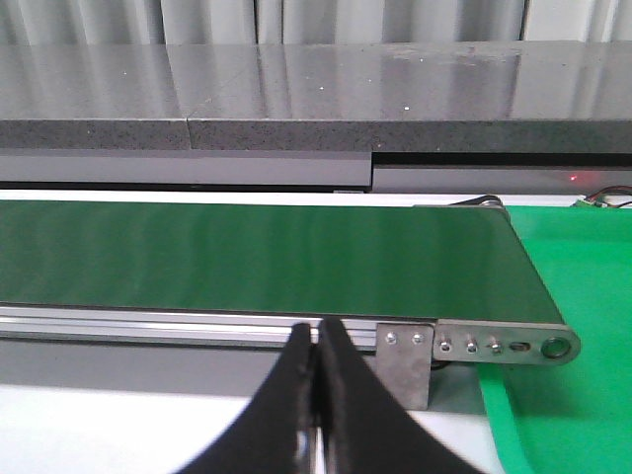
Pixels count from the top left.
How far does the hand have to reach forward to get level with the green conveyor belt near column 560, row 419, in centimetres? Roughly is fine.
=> 13 cm
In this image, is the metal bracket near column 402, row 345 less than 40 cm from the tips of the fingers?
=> yes
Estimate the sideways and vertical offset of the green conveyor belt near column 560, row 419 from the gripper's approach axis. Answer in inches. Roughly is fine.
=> 6 in to the right; 5 in down
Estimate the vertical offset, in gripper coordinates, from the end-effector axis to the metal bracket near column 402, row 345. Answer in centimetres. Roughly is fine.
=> 9 cm down
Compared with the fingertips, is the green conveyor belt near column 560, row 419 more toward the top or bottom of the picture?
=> bottom
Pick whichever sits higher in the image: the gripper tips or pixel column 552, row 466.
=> the gripper tips
